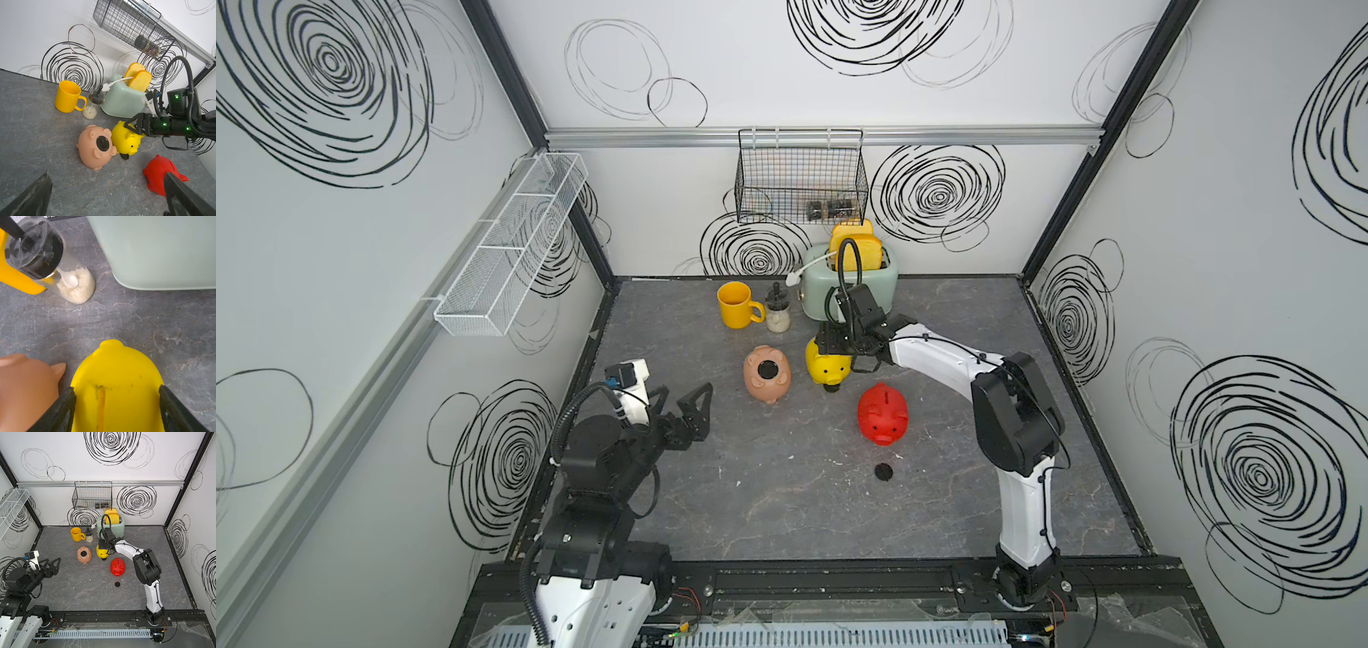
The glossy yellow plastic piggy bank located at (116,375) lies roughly 13 millimeters from the fingertips.
